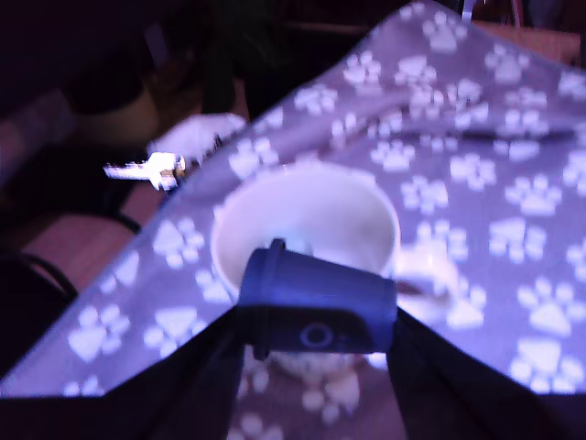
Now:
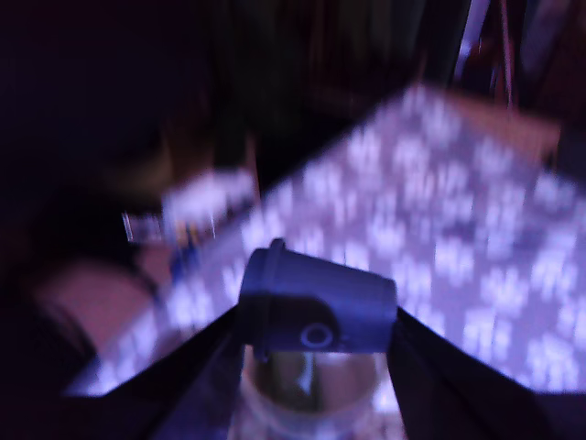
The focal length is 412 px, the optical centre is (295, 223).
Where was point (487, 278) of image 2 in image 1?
[512, 188]
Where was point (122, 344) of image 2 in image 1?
[105, 289]
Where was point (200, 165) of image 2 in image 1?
[189, 115]
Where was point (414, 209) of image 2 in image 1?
[423, 128]
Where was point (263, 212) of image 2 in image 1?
[252, 142]
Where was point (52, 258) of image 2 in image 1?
[36, 218]
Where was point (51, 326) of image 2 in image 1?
[35, 281]
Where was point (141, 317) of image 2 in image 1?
[126, 260]
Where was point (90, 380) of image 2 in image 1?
[73, 328]
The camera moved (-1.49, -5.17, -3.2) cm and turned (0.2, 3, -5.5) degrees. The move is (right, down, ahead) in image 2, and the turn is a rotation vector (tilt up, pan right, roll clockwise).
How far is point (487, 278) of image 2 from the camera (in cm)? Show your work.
Match in image 1: (512, 188)
Lens distortion: small
With the camera's turn undone = (512, 188) rotated by (-0.2, -3, 5.5) degrees = (487, 210)
Disparity in y = 210 − 278 = -68 px
Pixels from centre = 210 − 223 = -13 px
Depth = (focal length × move down − pixels from centre × move ahead) ÷ disparity = (412 × (-5.17) − (-13) × (-3.2)) ÷ (-68) = (-2130.04 − 41.6) ÷ (-68) = -2171.64 ÷ (-68) = 31.9 cm
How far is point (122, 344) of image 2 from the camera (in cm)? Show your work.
Match in image 1: (105, 289)
Lens distortion: small
With the camera's turn undone = (105, 289) rotated by (-0.2, -3, 5.5) degrees = (72, 272)
Disparity in y = 272 − 344 = -72 px
Pixels from centre = 272 − 223 = 49 px
Depth = (focal length × move down − pixels from centre × move ahead) ÷ disparity = (412 × (-5.17) − 49 × (-3.2)) ÷ (-72) = (-2130.04 − (-156.8)) ÷ (-72) = -1973.24 ÷ (-72) = 27.4 cm
